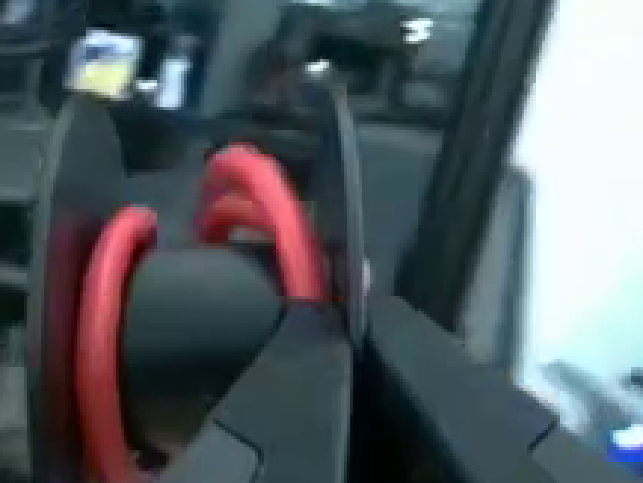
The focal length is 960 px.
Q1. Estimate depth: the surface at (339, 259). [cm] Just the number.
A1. 10.7

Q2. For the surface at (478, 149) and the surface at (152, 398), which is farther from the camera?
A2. surface at (478, 149)

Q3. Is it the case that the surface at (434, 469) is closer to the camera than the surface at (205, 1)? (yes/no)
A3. yes

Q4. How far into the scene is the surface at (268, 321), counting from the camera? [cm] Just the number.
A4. 11.4

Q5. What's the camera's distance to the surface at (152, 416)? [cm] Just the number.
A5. 11.4

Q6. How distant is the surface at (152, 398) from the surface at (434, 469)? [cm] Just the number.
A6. 5.0

